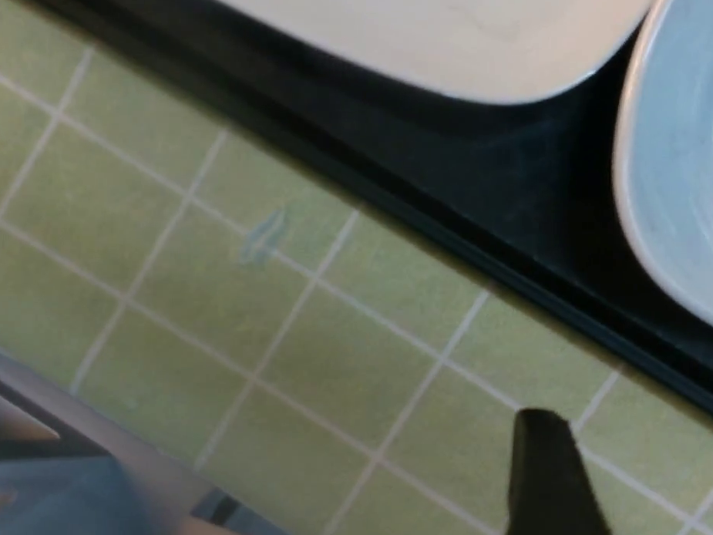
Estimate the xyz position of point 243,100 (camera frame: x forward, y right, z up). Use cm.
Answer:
(21.7, -3.4, 5.1)

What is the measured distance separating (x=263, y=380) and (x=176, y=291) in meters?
0.040

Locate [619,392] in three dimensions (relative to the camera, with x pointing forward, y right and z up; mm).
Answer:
(212, 81, -39)

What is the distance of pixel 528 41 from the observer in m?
0.192

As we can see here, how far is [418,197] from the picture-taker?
0.212 m

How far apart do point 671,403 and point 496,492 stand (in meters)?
0.061

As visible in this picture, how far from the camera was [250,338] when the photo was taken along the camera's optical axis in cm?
22.7

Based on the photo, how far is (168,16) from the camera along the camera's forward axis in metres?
0.219

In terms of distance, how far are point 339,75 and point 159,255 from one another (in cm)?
8.1

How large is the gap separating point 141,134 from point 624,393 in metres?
0.171

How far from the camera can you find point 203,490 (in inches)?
9.09

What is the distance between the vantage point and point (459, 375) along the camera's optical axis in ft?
0.717

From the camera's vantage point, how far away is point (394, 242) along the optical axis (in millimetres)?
219

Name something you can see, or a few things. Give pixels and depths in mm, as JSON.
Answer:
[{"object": "green desk", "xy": [206, 297], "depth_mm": 228}]

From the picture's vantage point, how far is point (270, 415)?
0.228m
